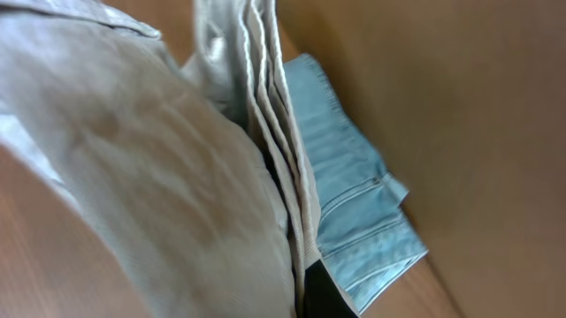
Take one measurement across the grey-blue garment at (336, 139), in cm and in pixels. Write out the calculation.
Actual span: about 29.2 cm
Edges: (309, 56), (385, 288)
Span in the image = sqrt((385 - 309)^2 + (288 - 56)^2) = 244 px
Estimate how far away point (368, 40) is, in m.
0.282
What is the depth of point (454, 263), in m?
0.328
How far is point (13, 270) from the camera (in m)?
0.270
